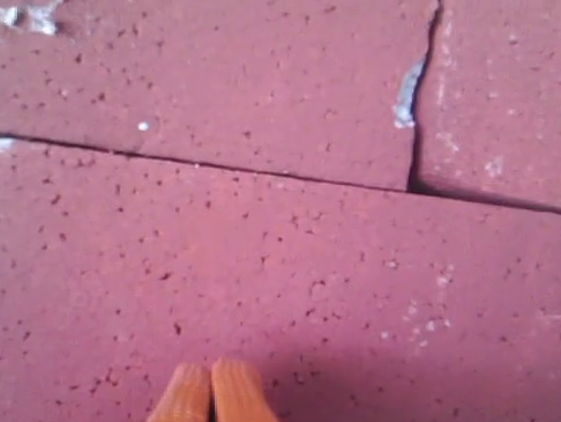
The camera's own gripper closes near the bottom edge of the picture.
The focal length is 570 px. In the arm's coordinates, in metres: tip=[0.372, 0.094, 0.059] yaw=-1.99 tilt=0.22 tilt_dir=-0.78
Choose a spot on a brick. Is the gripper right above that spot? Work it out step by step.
Brick: pixel (411, 324)
Where the gripper would land: (204, 359)
Error right in the picture: about 0.055 m
Error up in the picture: about 0.009 m
Picture right, in the arm's axes = (cos(yaw), sin(yaw)) = (cos(-1.99), sin(-1.99)) = (-0.407, -0.913)
Picture up, in the arm's axes = (-sin(yaw), cos(yaw)) = (0.913, -0.407)
Move = error right * picture right + error up * picture up = 0.055 * (-0.407, -0.913) + 0.009 * (0.913, -0.407) = (-0.014, -0.054) m
New position = tip + move = (0.372, 0.094) + (-0.014, -0.054) = (0.358, 0.040) m
Length of the move = sqrt((-0.014)^2 + (-0.054)^2) = 0.056 m
Lined up (within 0.02 m)? 0.056 >= 0.02, so no
